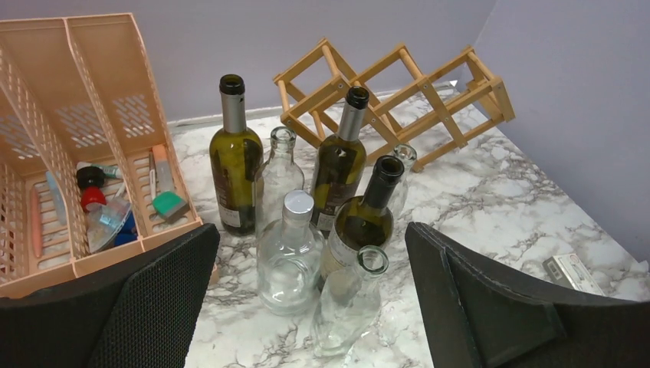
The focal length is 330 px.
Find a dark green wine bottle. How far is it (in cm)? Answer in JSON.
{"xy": [235, 143], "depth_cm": 43.5}
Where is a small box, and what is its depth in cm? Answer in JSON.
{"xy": [567, 271], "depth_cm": 60.0}
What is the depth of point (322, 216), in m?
0.544
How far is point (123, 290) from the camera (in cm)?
7.9
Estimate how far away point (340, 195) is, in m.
0.502
